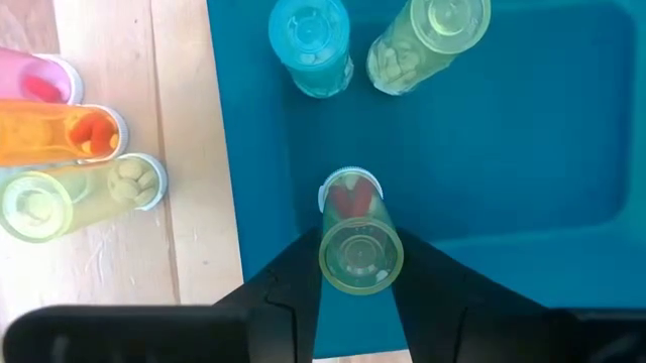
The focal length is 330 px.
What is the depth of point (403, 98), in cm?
15.3
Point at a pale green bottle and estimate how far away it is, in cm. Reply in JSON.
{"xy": [424, 36], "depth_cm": 9.0}
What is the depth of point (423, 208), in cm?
16.1
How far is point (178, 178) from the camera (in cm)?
15.9
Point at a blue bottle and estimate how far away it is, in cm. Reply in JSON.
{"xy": [310, 37], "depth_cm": 8.9}
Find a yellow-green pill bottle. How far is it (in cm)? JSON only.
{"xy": [359, 234], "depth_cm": 9.3}
